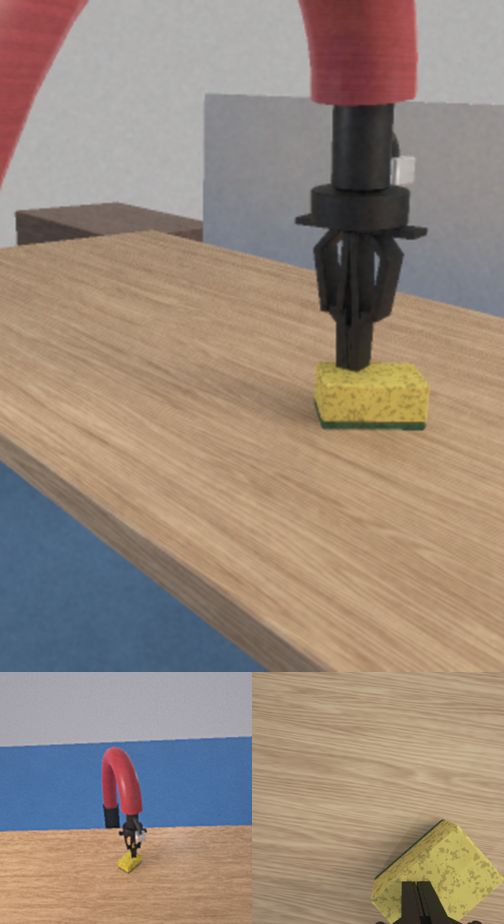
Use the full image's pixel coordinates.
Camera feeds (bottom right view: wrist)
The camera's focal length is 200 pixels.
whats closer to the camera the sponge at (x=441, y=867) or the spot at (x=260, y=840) sponge at (x=441, y=867)
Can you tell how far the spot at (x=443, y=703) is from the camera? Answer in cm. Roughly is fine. 18
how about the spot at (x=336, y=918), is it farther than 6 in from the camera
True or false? true
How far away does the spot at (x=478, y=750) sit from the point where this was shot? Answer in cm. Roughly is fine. 18
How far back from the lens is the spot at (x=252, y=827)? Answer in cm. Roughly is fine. 19
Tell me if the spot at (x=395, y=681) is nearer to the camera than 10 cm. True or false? false
